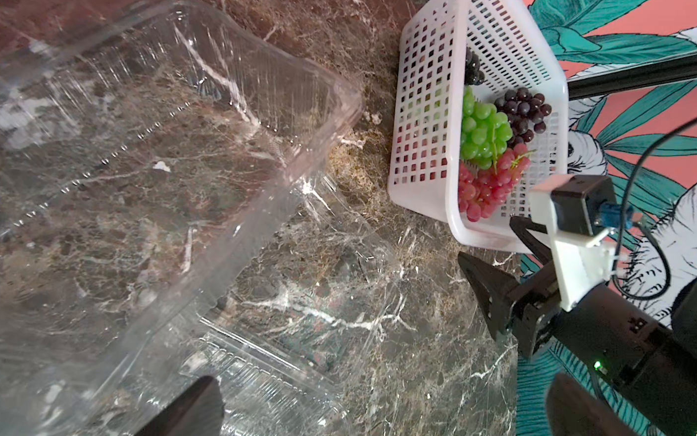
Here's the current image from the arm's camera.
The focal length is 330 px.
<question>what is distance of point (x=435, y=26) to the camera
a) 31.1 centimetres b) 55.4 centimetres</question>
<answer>a</answer>
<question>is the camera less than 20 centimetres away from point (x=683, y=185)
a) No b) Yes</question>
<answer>a</answer>
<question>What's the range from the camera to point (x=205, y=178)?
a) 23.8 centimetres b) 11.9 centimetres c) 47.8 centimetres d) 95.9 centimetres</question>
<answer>a</answer>
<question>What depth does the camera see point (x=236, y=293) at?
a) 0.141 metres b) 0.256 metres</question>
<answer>b</answer>
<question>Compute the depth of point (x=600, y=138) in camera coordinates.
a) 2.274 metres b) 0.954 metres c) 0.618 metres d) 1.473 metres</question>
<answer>c</answer>
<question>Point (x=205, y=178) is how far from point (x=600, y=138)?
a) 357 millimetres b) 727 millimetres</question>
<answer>b</answer>
